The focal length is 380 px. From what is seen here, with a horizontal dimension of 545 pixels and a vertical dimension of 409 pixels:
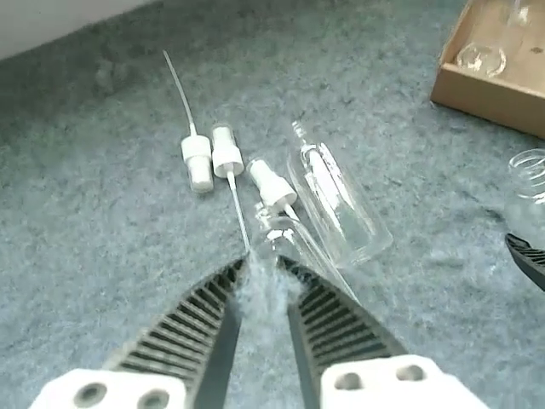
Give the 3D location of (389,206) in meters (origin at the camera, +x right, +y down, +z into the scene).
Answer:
(0.085, 0.002, 0.278)

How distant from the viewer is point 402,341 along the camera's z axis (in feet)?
0.797

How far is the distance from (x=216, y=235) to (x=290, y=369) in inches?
4.18

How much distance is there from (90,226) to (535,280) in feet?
0.973

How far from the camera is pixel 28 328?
280mm

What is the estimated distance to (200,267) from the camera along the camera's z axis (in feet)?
0.918

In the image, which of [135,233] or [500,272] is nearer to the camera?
[500,272]

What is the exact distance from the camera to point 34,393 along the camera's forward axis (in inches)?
10.30

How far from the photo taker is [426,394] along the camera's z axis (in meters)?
0.070

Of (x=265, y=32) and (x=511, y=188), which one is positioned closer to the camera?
(x=511, y=188)

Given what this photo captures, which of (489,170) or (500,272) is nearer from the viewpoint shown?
(500,272)

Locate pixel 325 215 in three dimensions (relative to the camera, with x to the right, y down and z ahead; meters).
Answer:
(0.039, 0.008, 0.282)

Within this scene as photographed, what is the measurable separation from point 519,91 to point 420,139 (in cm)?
6.9

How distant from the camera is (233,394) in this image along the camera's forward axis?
0.245 m

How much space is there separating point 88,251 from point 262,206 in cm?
13.9

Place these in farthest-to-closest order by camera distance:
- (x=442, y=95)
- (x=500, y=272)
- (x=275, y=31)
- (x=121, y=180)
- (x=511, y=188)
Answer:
(x=275, y=31) > (x=121, y=180) > (x=442, y=95) > (x=511, y=188) > (x=500, y=272)

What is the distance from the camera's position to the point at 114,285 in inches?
11.16

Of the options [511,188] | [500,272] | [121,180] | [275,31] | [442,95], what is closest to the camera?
[500,272]

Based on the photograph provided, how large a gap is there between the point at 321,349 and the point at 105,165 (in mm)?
290

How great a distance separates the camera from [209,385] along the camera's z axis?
85mm

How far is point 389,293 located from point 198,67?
257 mm

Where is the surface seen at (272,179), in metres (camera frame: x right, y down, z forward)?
(0.000, -0.018, 0.279)

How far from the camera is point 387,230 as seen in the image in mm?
271
